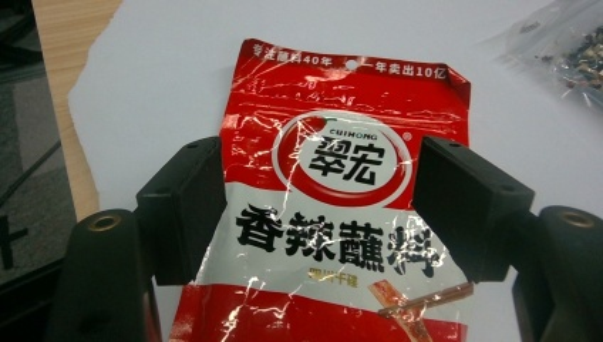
Looking through the camera, the spot at column 457, row 24 is about 27.6 cm away.
The Euclidean distance from the spot at column 275, row 123 to the spot at column 354, row 217 measures 7.6 cm.
The spot at column 434, row 56 sits 25.5 cm from the camera.
The real-world distance between the spot at column 194, row 32 and the spot at column 434, row 56 is approximately 19.5 cm.
In this image, the depth of the spot at column 194, row 32 is roughly 23.9 cm.
The distance between the lens and the spot at column 275, row 123 is 19.6 cm.
The spot at column 414, row 34 is at a depth of 26.4 cm.
Measured from the camera, the spot at column 565, row 198 is 20.5 cm away.
